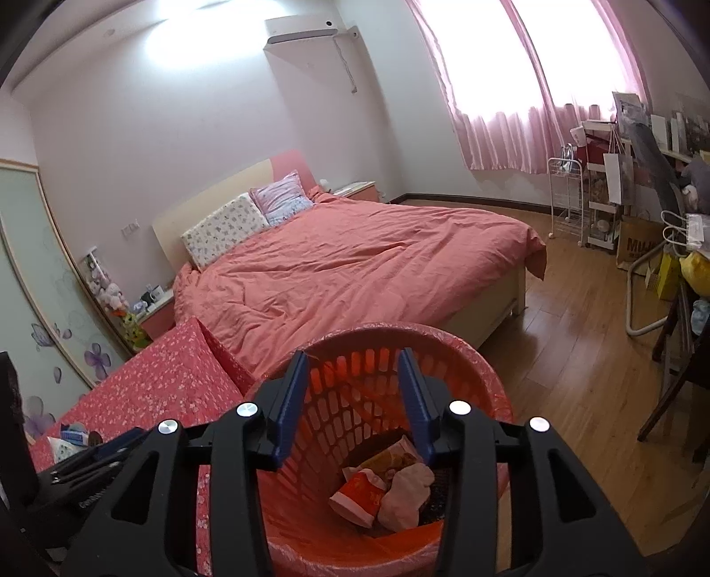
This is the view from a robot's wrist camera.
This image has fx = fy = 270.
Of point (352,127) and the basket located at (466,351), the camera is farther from point (352,127).
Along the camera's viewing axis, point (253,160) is 7.0 feet out.
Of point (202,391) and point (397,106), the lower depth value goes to point (202,391).
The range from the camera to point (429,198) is 9.4 feet.
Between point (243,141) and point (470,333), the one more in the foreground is point (470,333).
